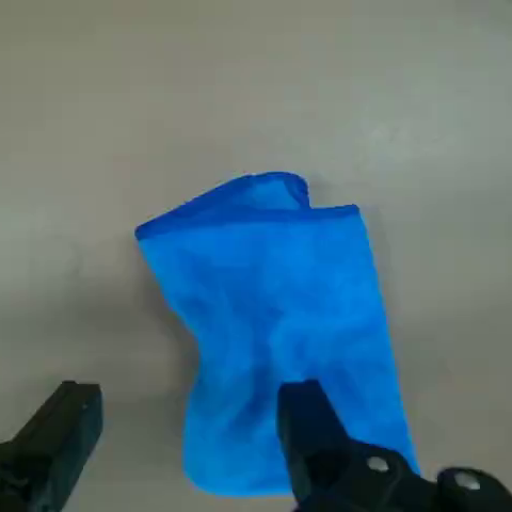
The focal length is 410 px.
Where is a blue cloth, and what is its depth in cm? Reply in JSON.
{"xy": [269, 276], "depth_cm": 18.8}
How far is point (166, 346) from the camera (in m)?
0.228
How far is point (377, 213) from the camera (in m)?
0.219
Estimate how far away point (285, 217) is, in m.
0.186
